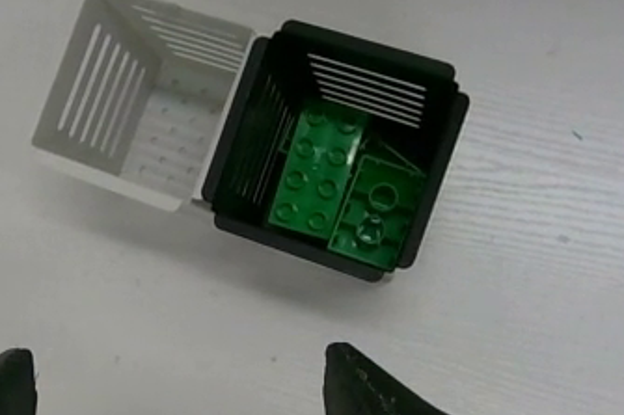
are your jaws left of the black bin at <244, 159>?
Yes
Considering only the vertical axis of the image, is the white bin at <94, 93> down or up from the black bin at <244, 159>?
up
Determine whether the gripper lies to the right or left of the white bin at <94, 93> in image coordinates.
right
Would the fingertips go beyond being level with the black bin at <244, 159> if the gripper moved 30 cm the way it points?
Yes
